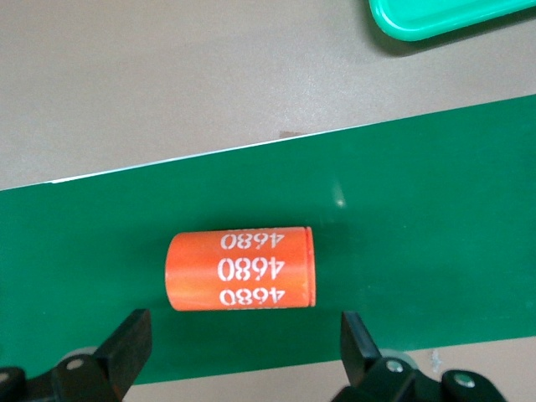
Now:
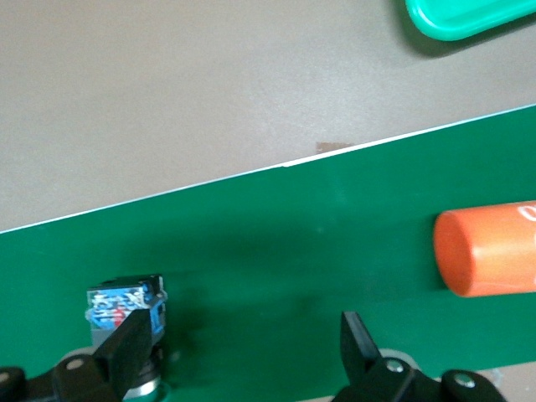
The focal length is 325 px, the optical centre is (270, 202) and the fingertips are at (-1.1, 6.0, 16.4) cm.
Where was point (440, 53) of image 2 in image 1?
[402, 52]
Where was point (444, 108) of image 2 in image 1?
[403, 106]
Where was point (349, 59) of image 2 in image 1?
[316, 52]
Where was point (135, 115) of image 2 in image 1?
[105, 92]
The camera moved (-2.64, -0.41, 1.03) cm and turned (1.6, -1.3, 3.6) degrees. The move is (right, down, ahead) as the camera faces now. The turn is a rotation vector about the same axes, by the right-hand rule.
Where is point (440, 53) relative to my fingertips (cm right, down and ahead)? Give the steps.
Same point in image 1: (402, 52)
Lens distortion: small
Corrected for the turn = (402, 52) rotated by (-1.6, 1.3, -3.6) degrees = (400, 53)
Parallax in x = 400 - 440 = -40 px
Pixels from centre = 400 - 270 = 130 px
Depth = (focal length × move right - pixels from centre × move ahead) / parallax = (325 × (-2.64) - 130 × 1.03) / (-40) = (-858 - 133.9) / (-40) = -991.9 / (-40) = 24.8 cm
Right of the camera ≈ 13.1 cm
Down from the camera ≈ -11.5 cm
Offset = (right, down, depth) - fingertips = (13.1, -11.5, 24.8) - (-1.1, 6.0, 16.4) = (14.2, -17.5, 8.4) cm
Would the fingertips close on that exact spot? no
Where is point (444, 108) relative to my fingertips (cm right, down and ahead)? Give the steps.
Same point in image 1: (403, 106)
Lens distortion: small
Corrected for the turn = (403, 106) rotated by (-1.6, 1.3, -3.6) degrees = (405, 107)
Parallax in x = 405 - 444 = -39 px
Pixels from centre = 405 - 270 = 135 px
Depth = (focal length × move right - pixels from centre × move ahead) / parallax = (325 × (-2.64) - 135 × 1.03) / (-39) = (-858 - 139.05) / (-39) = -997.05 / (-39) = 25.6 cm
Right of the camera ≈ 13.9 cm
Down from the camera ≈ -7.5 cm
Offset = (right, down, depth) - fingertips = (13.9, -7.5, 25.6) - (-1.1, 6.0, 16.4) = (15.0, -13.5, 9.2) cm
Would the fingertips close on that exact spot? no
